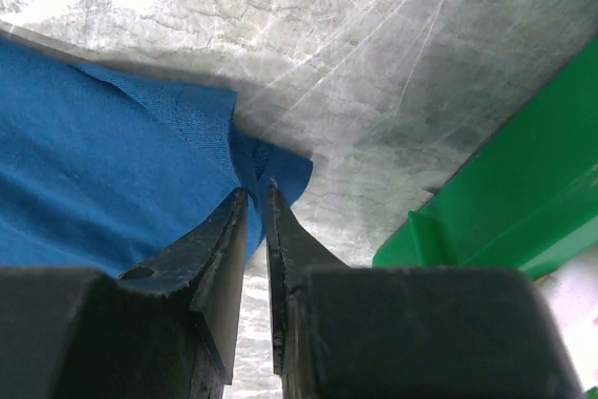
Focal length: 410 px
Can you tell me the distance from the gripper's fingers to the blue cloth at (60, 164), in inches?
3.6

